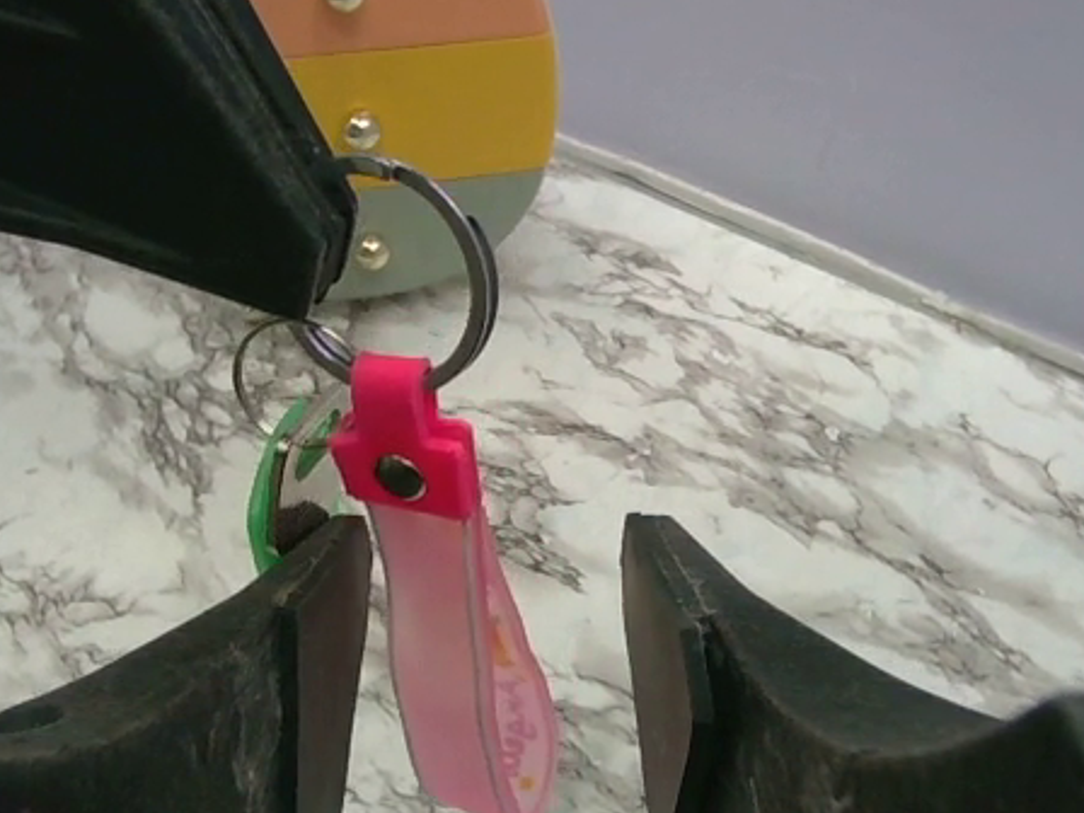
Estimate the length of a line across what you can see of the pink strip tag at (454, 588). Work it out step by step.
Real size ≈ 1.8 cm
Edges: (390, 606), (504, 576)
Size in pixels = √((504 − 390)² + (606 − 576)²) = 118 px
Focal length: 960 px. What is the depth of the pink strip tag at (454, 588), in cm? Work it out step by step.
Depth = focal length × real size / size in pixels = 960 × 1.8 / 118 = 14.6 cm
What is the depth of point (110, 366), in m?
0.575
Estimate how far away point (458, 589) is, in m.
0.139
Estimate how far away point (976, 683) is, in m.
0.430
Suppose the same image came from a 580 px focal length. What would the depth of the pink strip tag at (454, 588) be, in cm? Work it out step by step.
Depth = focal length × real size / size in pixels = 580 × 1.8 / 118 = 8.8 cm
